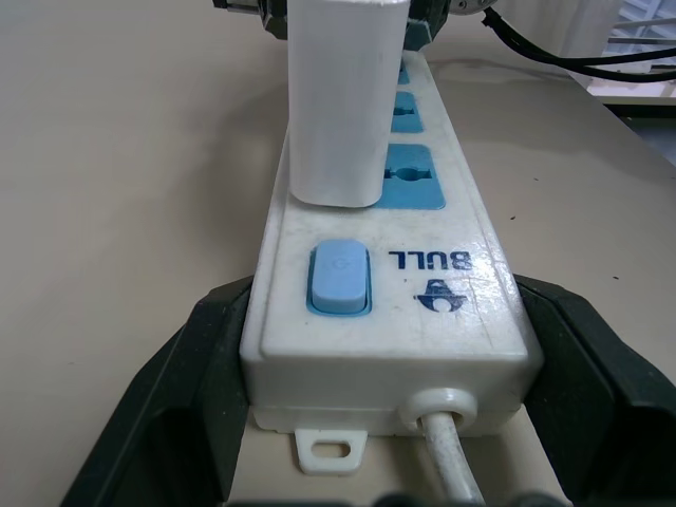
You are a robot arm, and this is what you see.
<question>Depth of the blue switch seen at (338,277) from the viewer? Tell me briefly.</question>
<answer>84mm.</answer>
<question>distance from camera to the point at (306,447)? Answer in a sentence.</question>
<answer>I'd estimate 90mm.</answer>
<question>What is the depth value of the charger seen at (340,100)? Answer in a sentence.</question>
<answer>It's about 85mm away.</answer>
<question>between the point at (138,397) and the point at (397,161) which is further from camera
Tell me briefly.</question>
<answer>The point at (397,161).</answer>
